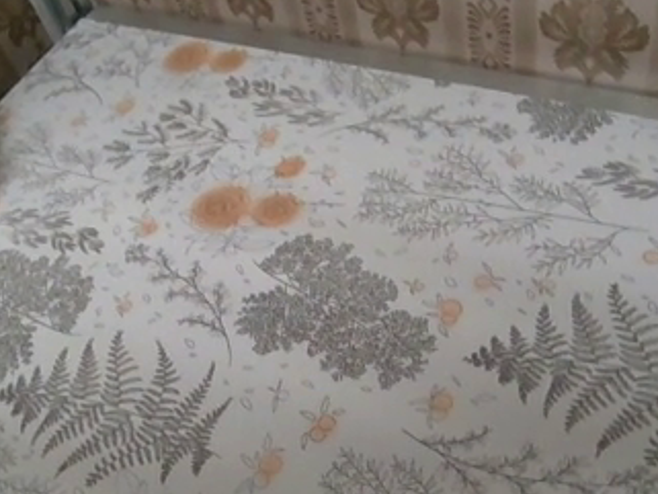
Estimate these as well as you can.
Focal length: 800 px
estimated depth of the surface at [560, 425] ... 39.7 cm.
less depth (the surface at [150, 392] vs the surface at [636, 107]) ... The surface at [150, 392].
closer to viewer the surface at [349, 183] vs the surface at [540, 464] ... The surface at [540, 464].
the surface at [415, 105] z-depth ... 57.0 cm.
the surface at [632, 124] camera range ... 51.7 cm.
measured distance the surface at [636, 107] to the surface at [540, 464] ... 26.3 cm.
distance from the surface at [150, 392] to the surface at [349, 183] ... 18.9 cm.
